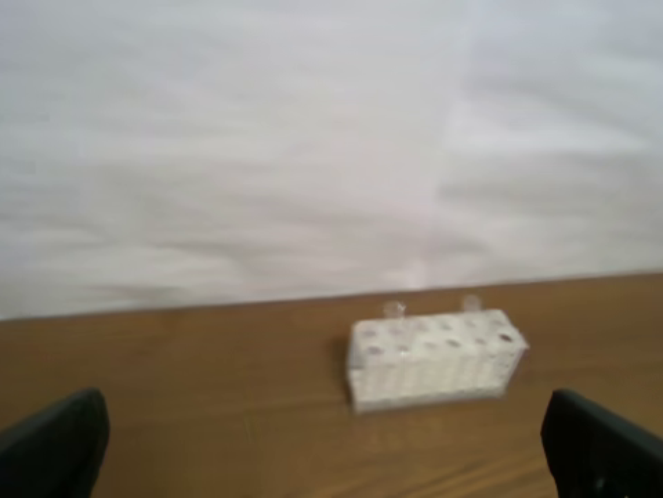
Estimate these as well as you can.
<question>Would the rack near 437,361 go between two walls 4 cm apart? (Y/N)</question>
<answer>N</answer>
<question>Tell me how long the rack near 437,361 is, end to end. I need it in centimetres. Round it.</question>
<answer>roughly 19 cm</answer>
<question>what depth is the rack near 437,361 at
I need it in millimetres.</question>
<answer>roughly 467 mm</answer>
